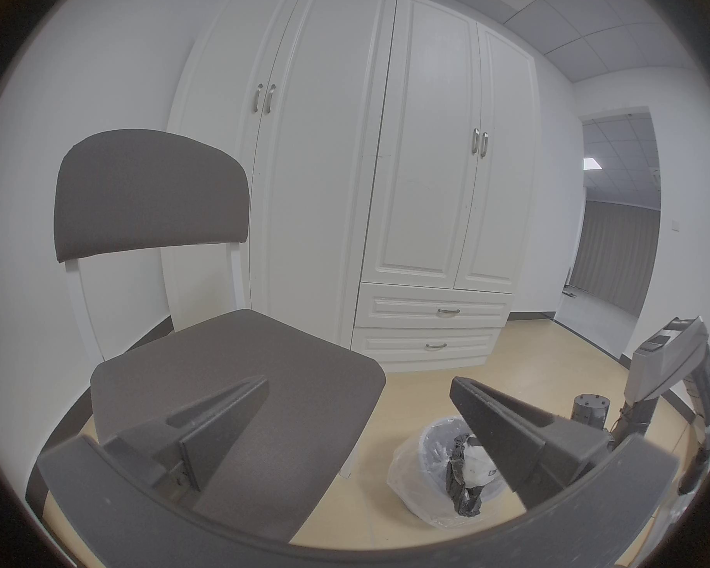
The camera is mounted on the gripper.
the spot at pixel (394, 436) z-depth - 586 mm
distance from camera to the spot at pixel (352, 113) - 532 mm
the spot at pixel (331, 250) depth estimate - 679 mm
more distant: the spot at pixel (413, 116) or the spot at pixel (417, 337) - the spot at pixel (417, 337)
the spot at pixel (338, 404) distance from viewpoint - 234 mm
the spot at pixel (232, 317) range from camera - 394 mm
